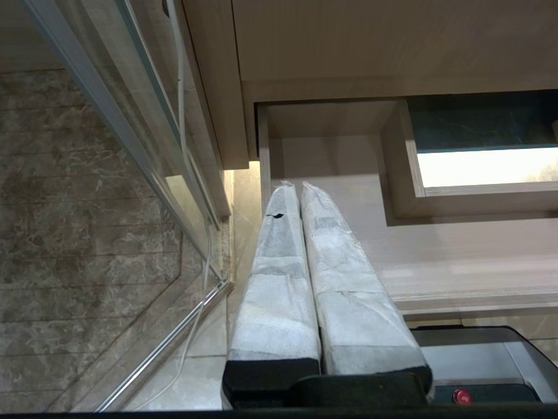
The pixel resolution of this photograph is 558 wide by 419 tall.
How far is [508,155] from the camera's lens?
873 mm

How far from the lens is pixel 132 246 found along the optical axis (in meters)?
0.969

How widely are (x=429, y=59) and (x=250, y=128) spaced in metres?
0.327

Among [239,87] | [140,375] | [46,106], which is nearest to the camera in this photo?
[239,87]

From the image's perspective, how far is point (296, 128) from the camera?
79.9 cm

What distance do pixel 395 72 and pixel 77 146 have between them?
35.48 inches

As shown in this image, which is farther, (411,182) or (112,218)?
(112,218)

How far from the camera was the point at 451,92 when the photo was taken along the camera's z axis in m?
0.665

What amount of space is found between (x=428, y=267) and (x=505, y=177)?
11.63 inches

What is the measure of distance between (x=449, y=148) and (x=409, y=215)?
0.784 ft

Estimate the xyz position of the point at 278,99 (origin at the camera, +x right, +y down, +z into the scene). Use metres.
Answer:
(-0.003, -0.190, 0.658)

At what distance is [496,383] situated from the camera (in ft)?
2.246

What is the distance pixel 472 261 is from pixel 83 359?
882 millimetres

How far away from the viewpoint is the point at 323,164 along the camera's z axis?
806 mm

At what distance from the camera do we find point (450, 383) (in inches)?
26.75

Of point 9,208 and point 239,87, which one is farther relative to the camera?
point 9,208

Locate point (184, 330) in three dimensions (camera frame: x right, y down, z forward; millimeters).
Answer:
(-227, 290, 876)

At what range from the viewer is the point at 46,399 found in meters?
0.826

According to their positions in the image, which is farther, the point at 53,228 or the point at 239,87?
the point at 53,228

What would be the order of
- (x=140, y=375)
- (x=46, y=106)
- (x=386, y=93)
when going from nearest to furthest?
1. (x=386, y=93)
2. (x=140, y=375)
3. (x=46, y=106)

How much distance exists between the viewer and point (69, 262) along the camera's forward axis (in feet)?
3.089

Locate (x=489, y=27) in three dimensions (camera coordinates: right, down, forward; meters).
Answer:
(0.283, -0.245, 0.524)

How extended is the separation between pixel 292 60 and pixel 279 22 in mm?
74
